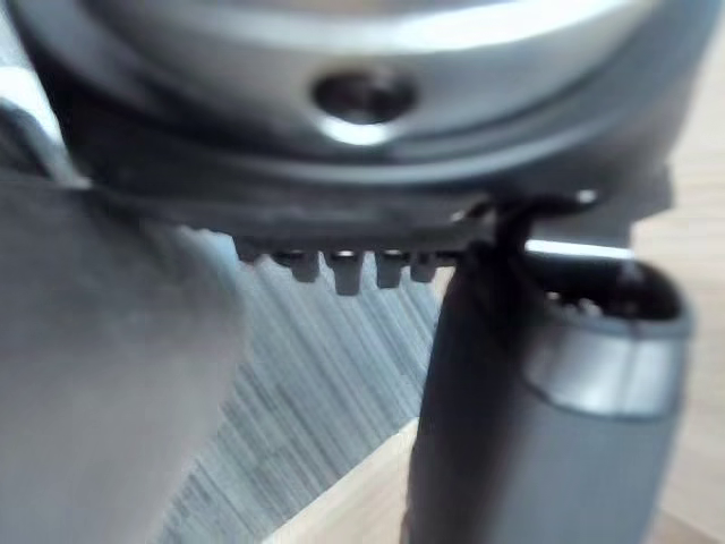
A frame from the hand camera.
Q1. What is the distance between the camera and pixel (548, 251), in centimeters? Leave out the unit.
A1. 5.5

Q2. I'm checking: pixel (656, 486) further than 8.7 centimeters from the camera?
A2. Nope.

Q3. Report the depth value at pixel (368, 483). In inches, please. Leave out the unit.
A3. 23.7

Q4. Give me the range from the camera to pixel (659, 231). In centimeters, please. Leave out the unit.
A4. 24.2

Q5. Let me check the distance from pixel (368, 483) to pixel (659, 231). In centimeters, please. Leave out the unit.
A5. 56.7

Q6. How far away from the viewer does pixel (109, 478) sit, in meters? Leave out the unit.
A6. 0.105

